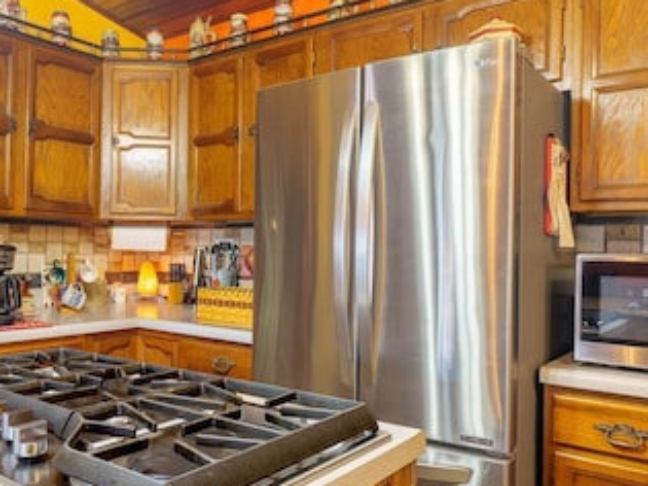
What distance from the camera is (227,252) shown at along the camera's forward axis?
3.08m

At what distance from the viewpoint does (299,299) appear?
2014 millimetres

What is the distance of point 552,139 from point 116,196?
6.53 feet

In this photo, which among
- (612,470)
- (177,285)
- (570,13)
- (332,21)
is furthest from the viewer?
(177,285)

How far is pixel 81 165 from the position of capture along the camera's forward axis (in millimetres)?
2801

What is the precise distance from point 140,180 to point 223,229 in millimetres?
543

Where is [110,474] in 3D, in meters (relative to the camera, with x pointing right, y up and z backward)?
(-0.22, -0.24, -0.59)

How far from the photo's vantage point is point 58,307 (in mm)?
2874

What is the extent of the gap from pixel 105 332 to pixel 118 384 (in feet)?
5.20

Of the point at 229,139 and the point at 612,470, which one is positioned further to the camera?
the point at 229,139

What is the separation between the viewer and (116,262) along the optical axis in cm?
328

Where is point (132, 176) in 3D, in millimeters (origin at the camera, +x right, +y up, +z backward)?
(-1009, 350, -2942)

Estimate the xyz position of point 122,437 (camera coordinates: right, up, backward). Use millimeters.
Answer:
(-269, -258, -749)

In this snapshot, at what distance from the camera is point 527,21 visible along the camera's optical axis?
2.25 m

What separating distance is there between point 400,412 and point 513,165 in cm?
76

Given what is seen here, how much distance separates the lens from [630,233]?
2.43 metres

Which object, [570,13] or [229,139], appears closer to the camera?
[570,13]

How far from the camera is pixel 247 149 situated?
2.82 m

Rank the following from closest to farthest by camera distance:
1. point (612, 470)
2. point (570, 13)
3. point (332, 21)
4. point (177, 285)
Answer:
1. point (612, 470)
2. point (570, 13)
3. point (332, 21)
4. point (177, 285)

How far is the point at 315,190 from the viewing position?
1.99m

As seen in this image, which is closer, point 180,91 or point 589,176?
point 589,176

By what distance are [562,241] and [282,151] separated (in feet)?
3.01

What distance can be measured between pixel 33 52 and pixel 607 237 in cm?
252
